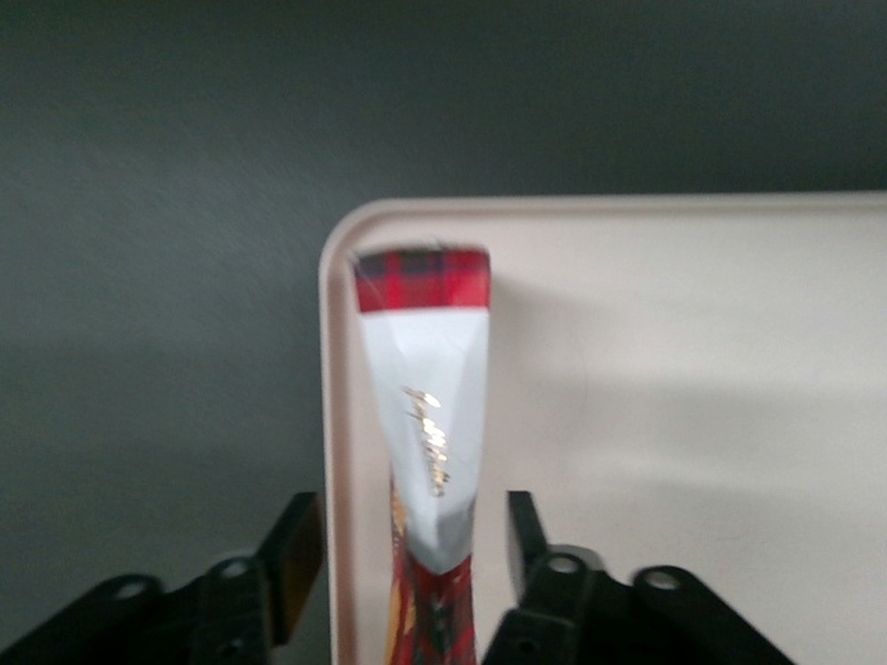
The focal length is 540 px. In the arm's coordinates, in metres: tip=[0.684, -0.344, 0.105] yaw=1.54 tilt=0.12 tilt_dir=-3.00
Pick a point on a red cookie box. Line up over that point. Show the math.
Red cookie box: at (424, 360)
Spot straight below the gripper: (407, 511)
Gap right in the picture ≈ 0.007 m
Gap up in the picture ≈ 0.047 m
Picture right, in the arm's axes = (cos(yaw), sin(yaw)) = (cos(1.54), sin(1.54)) = (0.031, 1.000)
Picture up, in the arm's axes = (-sin(yaw), cos(yaw)) = (-1.000, 0.031)
Move = gap right · picture right + gap up · picture up = 0.007 · (0.031, 1.000) + 0.047 · (-1.000, 0.031) = (-0.047, 0.008) m
Goal = tip + move = (0.684, -0.344) + (-0.047, 0.008) = (0.637, -0.336) m
Distance to move = √((-0.047)² + 0.008²) = 0.048 m
Lined up before moving (within 0.02 m)? 0.048 ≥ 0.02, so no
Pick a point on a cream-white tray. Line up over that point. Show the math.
Cream-white tray: at (695, 360)
Spot straight below the gripper: (407, 511)
Gap right in the picture ≈ 0.129 m
Gap up in the picture ≈ 0.036 m
Picture right, in the arm's axes = (cos(yaw), sin(yaw)) = (cos(1.54), sin(1.54)) = (0.031, 1.000)
Picture up, in the arm's axes = (-sin(yaw), cos(yaw)) = (-1.000, 0.031)
Move = gap right · picture right + gap up · picture up = 0.129 · (0.031, 1.000) + 0.036 · (-1.000, 0.031) = (-0.032, 0.130) m
Goal = tip + move = (0.684, -0.344) + (-0.032, 0.130) = (0.652, -0.214) m
Distance to move = √((-0.032)² + 0.130²) = 0.134 m
Lined up before moving (within 0.02 m)? 0.134 ≥ 0.02, so no
